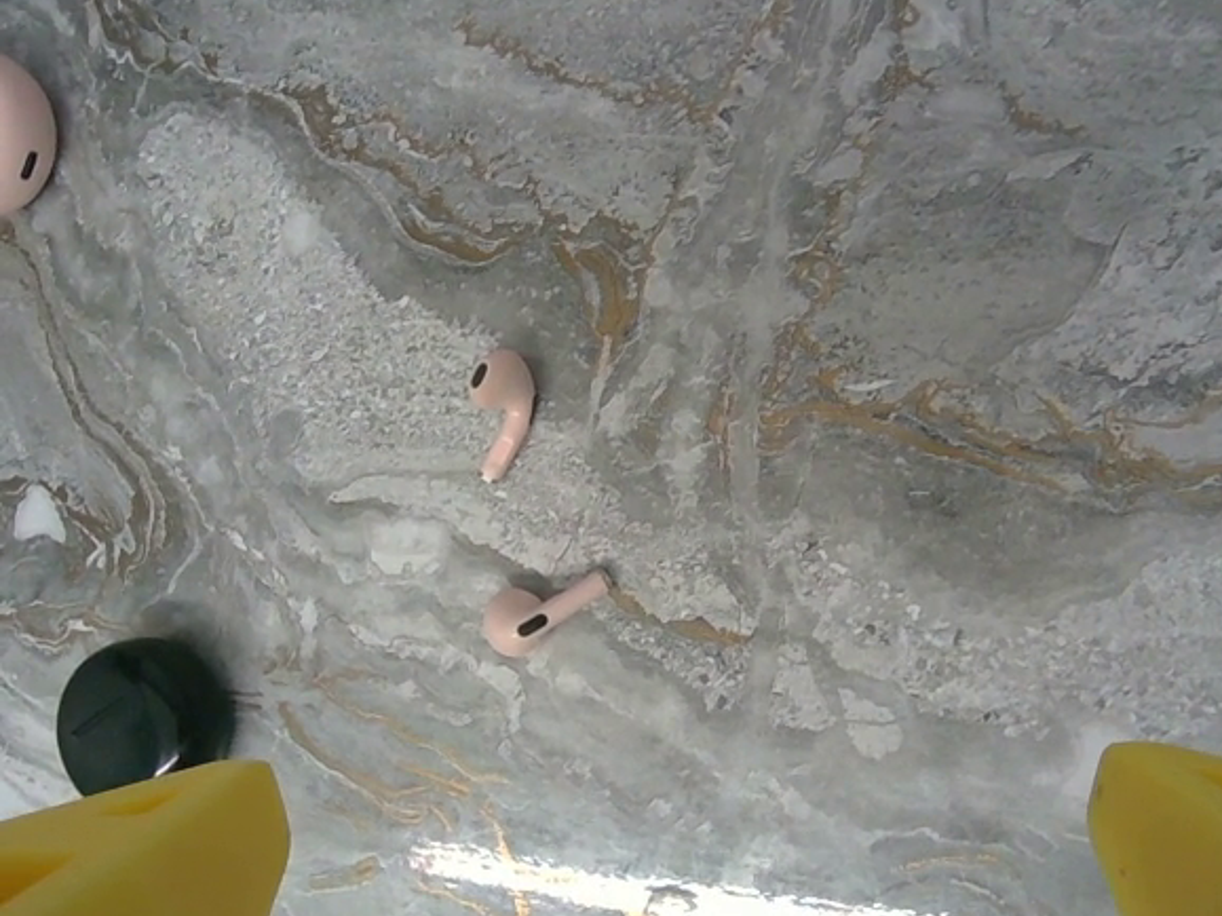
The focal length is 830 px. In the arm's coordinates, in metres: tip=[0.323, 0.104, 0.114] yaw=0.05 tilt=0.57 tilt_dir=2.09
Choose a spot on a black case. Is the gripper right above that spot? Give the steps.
Black case: at (134, 714)
Spot straight below the gripper: (808, 651)
Gap right in the picture: about -0.177 m
Gap up in the picture: about -0.021 m
Picture right, in the arm's axes = (cos(yaw), sin(yaw)) = (cos(0.05), sin(0.05)) = (0.999, 0.050)
Picture up, in the arm's axes = (-sin(yaw), cos(yaw)) = (-0.050, 0.999)
Move = gap right * picture right + gap up * picture up = -0.177 * (0.999, 0.050) + (-0.021) * (-0.050, 0.999) = (-0.176, -0.030) m
Goal = tip + move = (0.323, 0.104) + (-0.176, -0.030) = (0.147, 0.074) m
Length of the move = sqrt((-0.176)^2 + (-0.030)^2) = 0.179 m
Lined up (within 0.02 m)? 0.179 >= 0.02, so no
